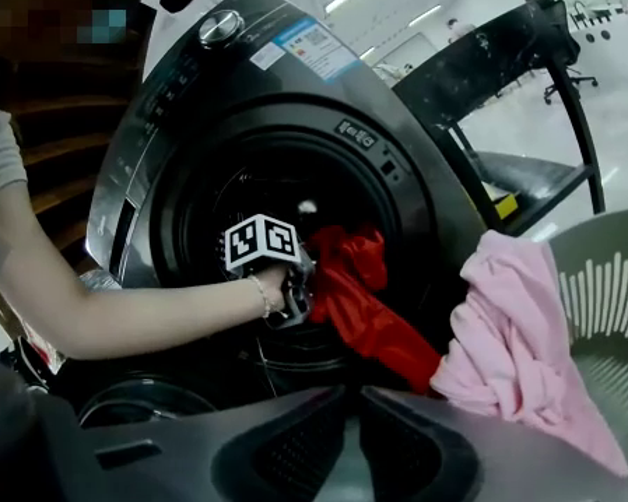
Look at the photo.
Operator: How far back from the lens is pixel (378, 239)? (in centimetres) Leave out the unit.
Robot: 34
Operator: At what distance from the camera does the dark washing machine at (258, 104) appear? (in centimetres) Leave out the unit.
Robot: 27
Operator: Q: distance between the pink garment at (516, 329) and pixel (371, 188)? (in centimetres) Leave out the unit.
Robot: 27
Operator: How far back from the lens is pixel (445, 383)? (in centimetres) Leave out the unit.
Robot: 15
